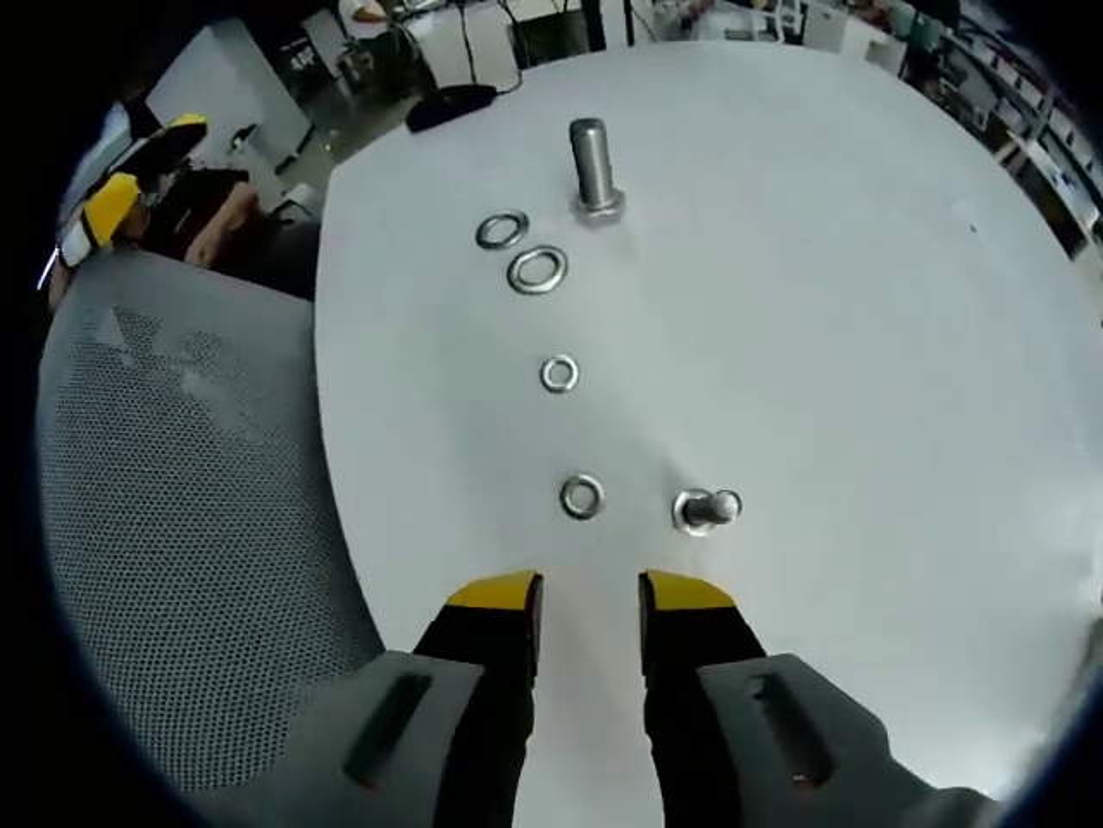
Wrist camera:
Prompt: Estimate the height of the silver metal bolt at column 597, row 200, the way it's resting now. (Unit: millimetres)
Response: 67

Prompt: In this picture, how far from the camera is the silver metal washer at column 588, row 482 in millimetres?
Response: 158

